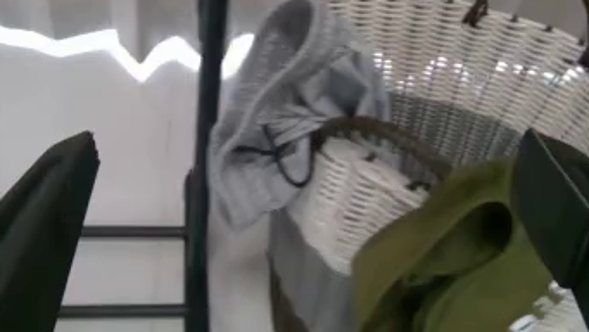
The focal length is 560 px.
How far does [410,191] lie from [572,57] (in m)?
0.32

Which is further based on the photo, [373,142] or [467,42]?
[467,42]

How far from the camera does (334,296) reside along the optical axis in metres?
0.59

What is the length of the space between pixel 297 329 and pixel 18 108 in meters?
0.73

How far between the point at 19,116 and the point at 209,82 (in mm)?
639

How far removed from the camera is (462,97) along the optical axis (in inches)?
29.51

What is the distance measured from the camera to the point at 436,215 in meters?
0.39

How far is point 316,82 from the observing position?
0.44 meters

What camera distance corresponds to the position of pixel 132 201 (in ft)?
3.17

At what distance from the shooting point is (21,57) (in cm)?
117.4

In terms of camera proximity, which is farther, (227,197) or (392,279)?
(227,197)

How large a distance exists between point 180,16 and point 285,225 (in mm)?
824

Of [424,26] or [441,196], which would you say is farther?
[424,26]

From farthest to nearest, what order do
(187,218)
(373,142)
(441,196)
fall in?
(187,218) > (373,142) > (441,196)

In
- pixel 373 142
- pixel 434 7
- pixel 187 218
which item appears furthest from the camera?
pixel 187 218

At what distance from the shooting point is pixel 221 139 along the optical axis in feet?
1.59

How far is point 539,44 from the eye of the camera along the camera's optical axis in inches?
25.88

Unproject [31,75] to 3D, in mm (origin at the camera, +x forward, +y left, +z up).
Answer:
(1145, 551, 190)

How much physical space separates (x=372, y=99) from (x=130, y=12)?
932mm

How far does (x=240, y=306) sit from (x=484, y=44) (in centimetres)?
51.3

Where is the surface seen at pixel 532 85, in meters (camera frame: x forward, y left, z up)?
(0.690, -0.288, 0.097)

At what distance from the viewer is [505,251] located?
0.39 meters

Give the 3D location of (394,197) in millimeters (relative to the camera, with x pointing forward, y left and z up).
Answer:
(468, -82, -26)
